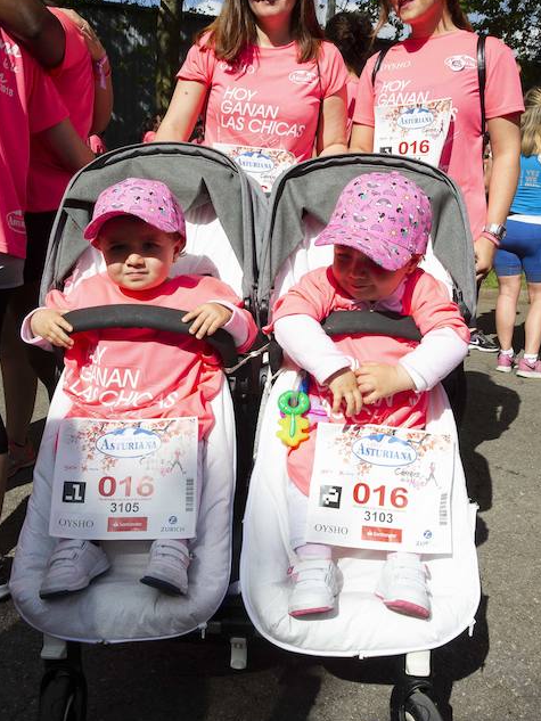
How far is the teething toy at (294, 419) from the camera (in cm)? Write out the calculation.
Edge pixels: (294, 390), (294, 448)
Real size ≈ 18.6 cm
Size in the image = 448 - 390 = 58 px
Focal length ≈ 700 px
Depth = focal length * real size / size in the image = 700 * 18.6 / 58 = 224.5 cm
